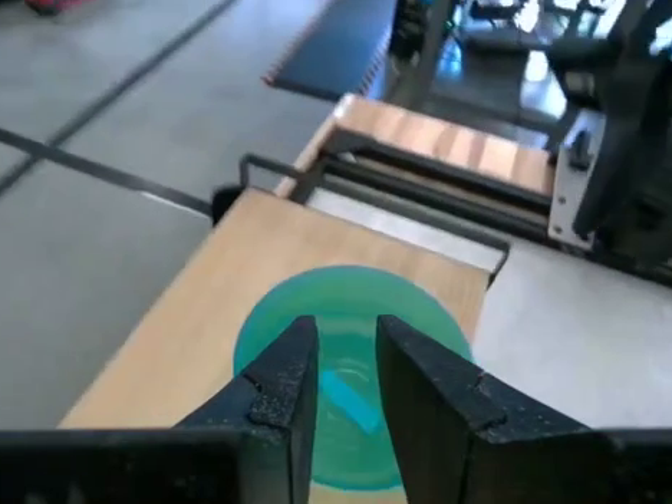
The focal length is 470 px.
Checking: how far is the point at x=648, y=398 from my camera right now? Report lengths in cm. 46.6cm.
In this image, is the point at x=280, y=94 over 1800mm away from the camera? Yes.
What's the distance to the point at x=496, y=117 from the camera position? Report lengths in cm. 199.5cm.
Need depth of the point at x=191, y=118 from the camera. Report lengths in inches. 79.7in.
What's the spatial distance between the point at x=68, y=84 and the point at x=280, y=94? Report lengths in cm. 100.2cm.
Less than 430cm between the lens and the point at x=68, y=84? Yes.
